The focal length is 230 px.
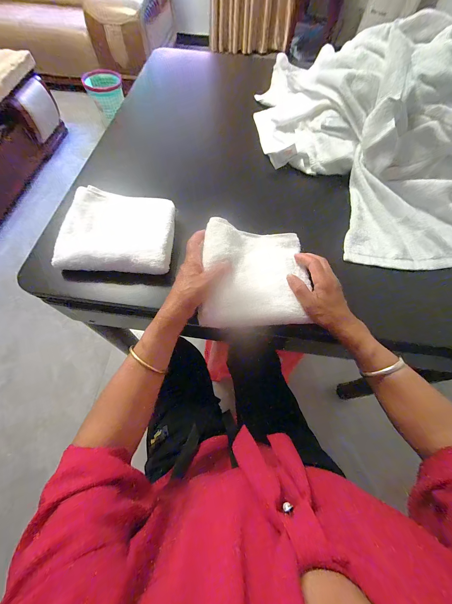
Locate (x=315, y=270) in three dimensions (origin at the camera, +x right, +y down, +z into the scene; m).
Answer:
(0.144, -0.051, 0.372)

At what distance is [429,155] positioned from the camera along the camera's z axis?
0.487 meters

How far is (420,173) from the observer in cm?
52.4

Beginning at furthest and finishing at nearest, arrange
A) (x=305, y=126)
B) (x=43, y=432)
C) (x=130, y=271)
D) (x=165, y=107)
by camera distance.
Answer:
(x=43, y=432) → (x=165, y=107) → (x=305, y=126) → (x=130, y=271)

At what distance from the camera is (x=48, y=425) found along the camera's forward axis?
973mm

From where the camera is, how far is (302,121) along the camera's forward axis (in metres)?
0.574

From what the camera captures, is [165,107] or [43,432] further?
[43,432]

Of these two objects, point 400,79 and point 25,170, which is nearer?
point 400,79

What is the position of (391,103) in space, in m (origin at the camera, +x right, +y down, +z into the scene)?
(0.317, -0.381, 0.443)

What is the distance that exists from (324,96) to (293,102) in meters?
0.085

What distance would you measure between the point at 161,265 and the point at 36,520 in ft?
1.070

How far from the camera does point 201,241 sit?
14.52 inches

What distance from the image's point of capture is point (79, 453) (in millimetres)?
235

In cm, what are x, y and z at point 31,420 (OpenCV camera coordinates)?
(-82.2, 50.0, 97.2)

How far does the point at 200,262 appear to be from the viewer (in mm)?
347

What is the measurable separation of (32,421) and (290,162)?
4.435 feet

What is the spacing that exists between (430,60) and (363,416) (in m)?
0.692

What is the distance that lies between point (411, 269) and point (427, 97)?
14.04 inches

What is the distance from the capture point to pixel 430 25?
465mm

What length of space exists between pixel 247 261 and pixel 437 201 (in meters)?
0.441

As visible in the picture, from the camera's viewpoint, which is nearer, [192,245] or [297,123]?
[192,245]

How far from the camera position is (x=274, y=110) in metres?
0.632

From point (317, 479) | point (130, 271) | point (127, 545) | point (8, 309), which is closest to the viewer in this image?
point (127, 545)
